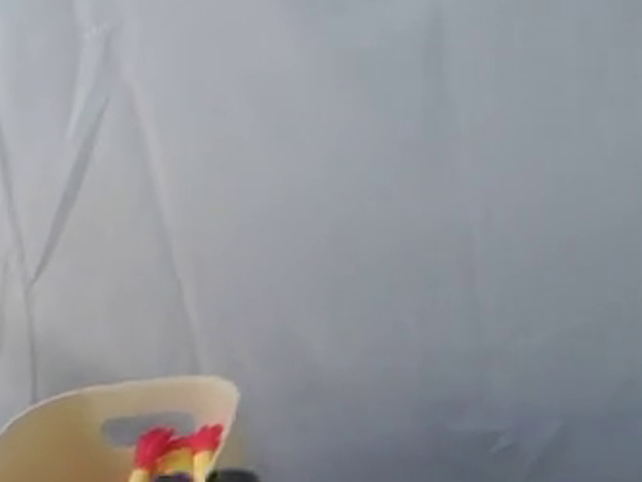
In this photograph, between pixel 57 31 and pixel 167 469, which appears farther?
pixel 57 31

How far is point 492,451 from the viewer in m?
0.818

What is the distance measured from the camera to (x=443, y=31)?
2.323ft

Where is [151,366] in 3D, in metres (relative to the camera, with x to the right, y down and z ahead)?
(-0.149, 0.111, 0.830)

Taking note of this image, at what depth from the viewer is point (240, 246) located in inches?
30.77

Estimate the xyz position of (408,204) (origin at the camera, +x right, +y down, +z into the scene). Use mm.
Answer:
(67, -28, 754)

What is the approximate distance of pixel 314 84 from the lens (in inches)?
28.76

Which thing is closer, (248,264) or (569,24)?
(569,24)

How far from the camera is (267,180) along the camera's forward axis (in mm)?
760

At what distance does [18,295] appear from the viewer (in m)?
0.822

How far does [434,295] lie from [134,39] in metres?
0.310

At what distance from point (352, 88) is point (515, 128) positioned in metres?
0.121

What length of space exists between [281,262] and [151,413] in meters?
0.170

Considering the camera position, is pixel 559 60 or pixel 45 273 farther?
pixel 45 273

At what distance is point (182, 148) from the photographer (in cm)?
75.9

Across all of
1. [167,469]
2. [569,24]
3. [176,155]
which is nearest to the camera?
[167,469]

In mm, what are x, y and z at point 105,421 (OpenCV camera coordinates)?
(-161, 135, 697)

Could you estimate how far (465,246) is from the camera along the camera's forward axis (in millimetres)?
760

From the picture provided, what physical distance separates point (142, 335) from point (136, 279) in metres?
0.053

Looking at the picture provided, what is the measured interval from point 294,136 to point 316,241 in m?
0.087

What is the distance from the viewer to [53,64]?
0.747 m

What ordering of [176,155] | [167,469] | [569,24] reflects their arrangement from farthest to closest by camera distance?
[176,155], [569,24], [167,469]

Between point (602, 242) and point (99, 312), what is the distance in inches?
16.19
